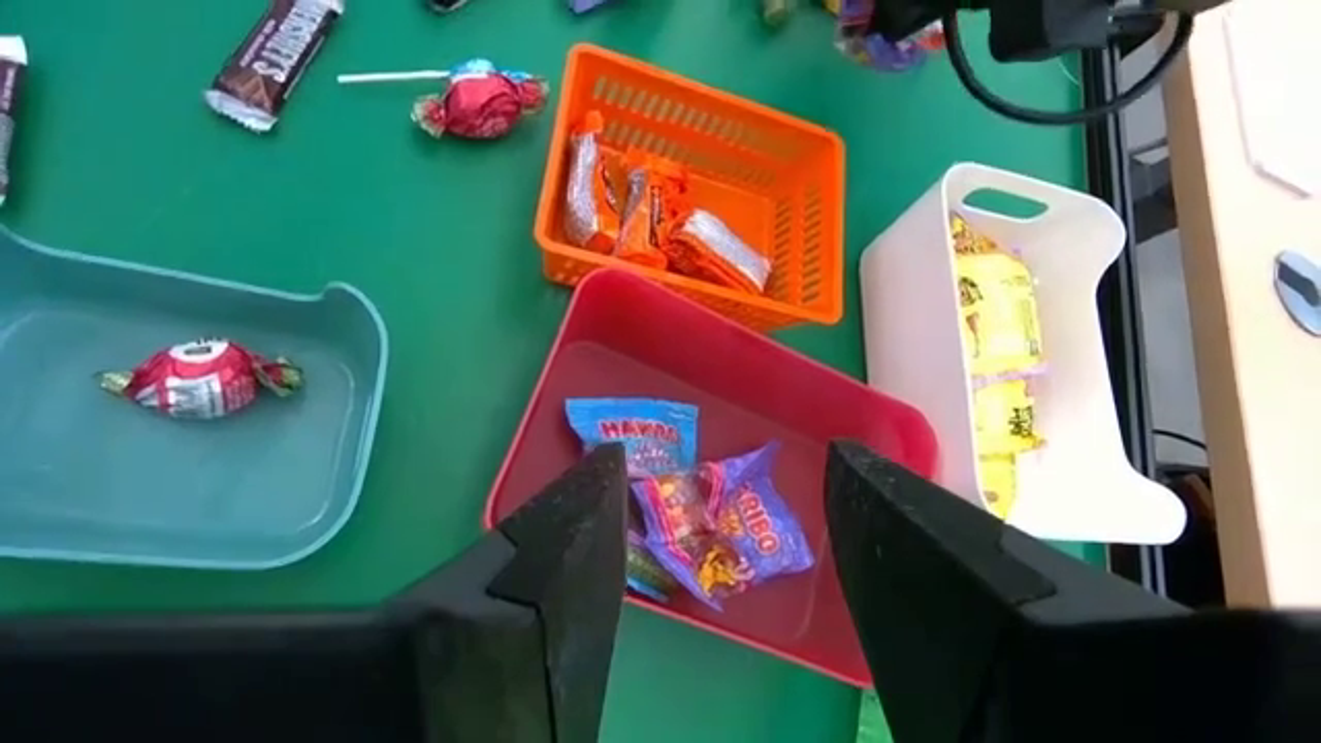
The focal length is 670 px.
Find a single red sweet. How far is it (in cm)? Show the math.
Pixel: (201, 380)
Edges: (201, 341), (201, 417)
Span in the image = 417 - 341 = 76 px
True span ≈ 3.1 cm
Distance from the camera = focal length · true span / span in the image = 670 · 3.1 / 76 = 27.3 cm
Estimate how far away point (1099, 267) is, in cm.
39.6
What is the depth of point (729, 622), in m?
0.322
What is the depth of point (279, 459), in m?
0.273
